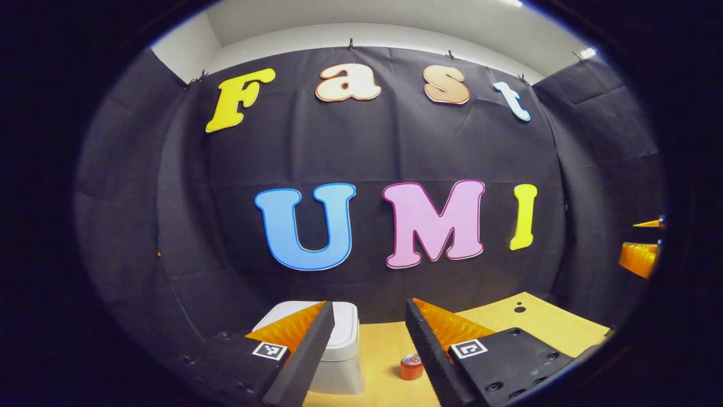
Operator: Tell me the distance from the viewpoint to the surface at 514,290. [metres] Just the number.
Robot: 0.603
Operator: Tell me the distance from the viewpoint to the surface at 370,105. [metres] Just the number.
Robot: 0.629
Operator: Tell me the distance from the viewpoint to the surface at 444,192. [metres] Just the number.
Robot: 0.606
Operator: Tell me the distance from the viewpoint to the surface at 255,199. [metres] Just the number.
Robot: 0.612
Operator: Tell me the distance from the viewpoint to the surface at 407,288. [metres] Just the number.
Robot: 0.622
Operator: Tell me the distance from the viewpoint to the surface at 468,191. [metres] Just the number.
Robot: 0.605
Operator: What's the range from the camera to the surface at 350,311? [metres] Just the number.
Robot: 0.396
Operator: Compute the norm of the vector from the surface at 514,290 to the surface at 468,191. [metres] Just the number.
Robot: 0.577
